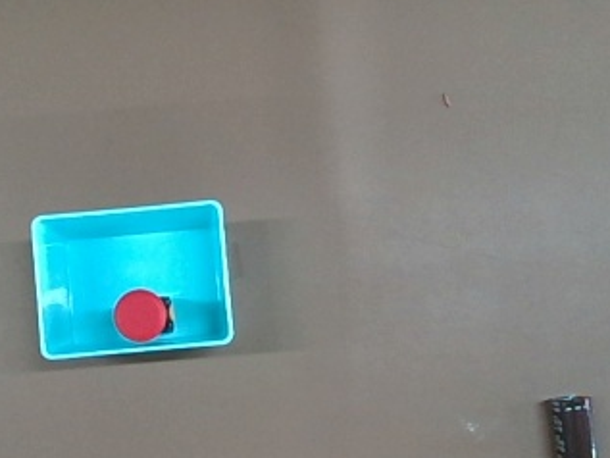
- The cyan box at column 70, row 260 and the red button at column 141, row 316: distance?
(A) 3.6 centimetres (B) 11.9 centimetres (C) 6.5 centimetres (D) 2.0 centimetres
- (B) 11.9 centimetres
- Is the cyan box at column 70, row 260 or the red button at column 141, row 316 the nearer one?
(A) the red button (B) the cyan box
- (A) the red button
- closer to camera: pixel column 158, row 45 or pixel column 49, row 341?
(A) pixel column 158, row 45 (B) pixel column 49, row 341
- (B) pixel column 49, row 341
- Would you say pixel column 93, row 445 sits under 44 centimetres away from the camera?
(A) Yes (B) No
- (B) No
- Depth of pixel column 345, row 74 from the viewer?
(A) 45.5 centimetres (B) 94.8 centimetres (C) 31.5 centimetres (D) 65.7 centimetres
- (D) 65.7 centimetres
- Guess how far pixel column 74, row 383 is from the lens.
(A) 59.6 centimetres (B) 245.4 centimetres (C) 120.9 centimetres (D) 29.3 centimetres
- (A) 59.6 centimetres
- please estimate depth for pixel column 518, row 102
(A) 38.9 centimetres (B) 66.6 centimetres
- (B) 66.6 centimetres
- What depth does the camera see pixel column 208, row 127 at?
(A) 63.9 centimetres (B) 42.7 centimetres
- (A) 63.9 centimetres
